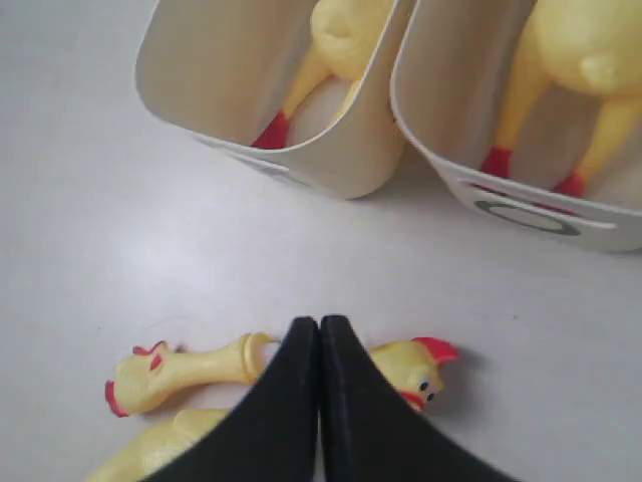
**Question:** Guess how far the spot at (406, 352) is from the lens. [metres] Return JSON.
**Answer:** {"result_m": 0.337}

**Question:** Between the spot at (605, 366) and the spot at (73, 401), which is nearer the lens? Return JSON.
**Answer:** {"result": "spot at (605, 366)"}

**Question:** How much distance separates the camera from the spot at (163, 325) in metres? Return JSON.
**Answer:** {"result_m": 0.460}

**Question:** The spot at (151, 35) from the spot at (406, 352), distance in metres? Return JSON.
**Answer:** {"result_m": 0.287}

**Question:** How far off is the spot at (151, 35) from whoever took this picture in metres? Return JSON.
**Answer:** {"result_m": 0.358}

